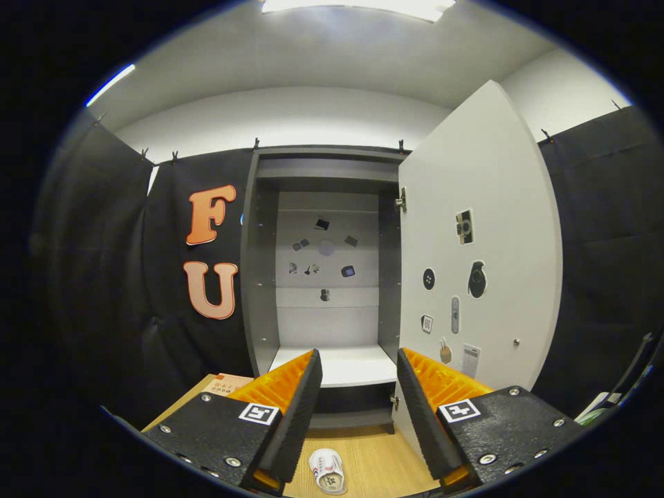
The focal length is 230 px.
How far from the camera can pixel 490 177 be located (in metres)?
0.205

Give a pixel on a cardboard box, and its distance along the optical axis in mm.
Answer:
(228, 384), 622 mm

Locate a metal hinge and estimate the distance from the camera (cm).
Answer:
(402, 200), 47.2 cm

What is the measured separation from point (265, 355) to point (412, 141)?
1.519 m

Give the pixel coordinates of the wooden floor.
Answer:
[369,449]

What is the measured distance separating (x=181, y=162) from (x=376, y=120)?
1.212 m

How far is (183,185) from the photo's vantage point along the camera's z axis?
2.963 feet

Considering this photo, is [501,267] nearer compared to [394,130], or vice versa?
[501,267]

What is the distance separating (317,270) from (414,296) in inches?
15.67

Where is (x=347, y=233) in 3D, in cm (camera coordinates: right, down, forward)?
(5.2, -6.1, 77.1)

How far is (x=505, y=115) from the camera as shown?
15.2cm

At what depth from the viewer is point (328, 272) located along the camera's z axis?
74.5 centimetres

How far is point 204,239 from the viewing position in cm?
87.6

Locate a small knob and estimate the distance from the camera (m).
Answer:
(517,342), 0.150 m

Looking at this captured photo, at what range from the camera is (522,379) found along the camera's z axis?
124 mm

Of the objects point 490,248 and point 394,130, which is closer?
point 490,248

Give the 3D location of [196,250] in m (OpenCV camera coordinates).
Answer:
(-0.599, 0.002, 0.870)

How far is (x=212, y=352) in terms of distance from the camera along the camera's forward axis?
0.827 m

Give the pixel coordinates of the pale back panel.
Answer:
(326,256)

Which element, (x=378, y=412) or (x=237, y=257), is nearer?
(x=378, y=412)

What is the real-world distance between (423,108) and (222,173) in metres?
1.563

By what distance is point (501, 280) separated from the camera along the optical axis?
188mm
